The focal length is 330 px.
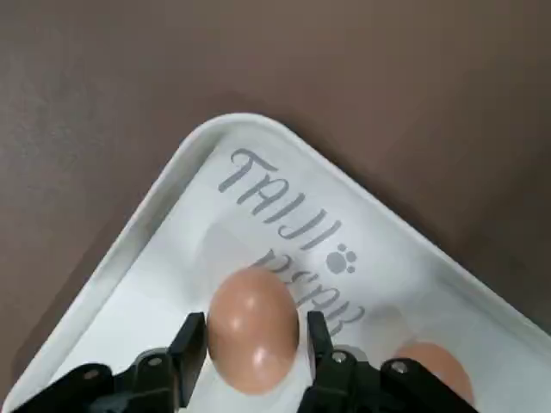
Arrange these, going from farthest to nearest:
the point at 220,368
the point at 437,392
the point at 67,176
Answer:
1. the point at 67,176
2. the point at 220,368
3. the point at 437,392

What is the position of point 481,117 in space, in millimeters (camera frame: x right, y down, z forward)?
(101, -45, 163)

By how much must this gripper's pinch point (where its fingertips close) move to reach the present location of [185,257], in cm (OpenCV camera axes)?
(-3.8, -2.9, 1.3)

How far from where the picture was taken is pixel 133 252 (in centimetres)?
16.7

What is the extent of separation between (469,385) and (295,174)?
136 millimetres

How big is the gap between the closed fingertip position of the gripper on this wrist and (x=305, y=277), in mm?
34

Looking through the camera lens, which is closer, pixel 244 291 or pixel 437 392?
pixel 437 392

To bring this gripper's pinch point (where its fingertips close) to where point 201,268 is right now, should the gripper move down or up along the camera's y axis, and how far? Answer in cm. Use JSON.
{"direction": "up", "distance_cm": 2.4}

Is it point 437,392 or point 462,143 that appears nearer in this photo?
point 437,392

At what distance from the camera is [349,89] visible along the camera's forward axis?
0.522 ft

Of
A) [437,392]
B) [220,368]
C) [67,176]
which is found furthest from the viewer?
[67,176]

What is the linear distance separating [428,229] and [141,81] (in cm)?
16.0

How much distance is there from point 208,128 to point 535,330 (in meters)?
0.199

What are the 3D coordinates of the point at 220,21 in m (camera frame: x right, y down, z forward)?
(-0.026, -0.086, 0.152)

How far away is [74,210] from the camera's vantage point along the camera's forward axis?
0.545 ft

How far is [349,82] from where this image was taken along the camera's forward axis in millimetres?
158

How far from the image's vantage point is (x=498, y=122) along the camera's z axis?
164 millimetres

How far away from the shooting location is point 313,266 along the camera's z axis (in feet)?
0.562

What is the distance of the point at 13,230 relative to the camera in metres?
0.167

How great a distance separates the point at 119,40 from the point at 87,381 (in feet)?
0.463

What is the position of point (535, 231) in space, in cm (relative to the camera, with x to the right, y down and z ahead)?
(13.7, 1.2, 17.4)

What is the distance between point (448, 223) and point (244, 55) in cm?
13.2

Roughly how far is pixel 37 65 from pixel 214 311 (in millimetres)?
140

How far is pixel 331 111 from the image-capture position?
0.161m

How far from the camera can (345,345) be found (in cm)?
18.0

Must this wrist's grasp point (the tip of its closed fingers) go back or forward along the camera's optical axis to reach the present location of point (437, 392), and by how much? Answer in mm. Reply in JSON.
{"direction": "back", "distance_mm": 67}

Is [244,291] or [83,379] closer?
[83,379]
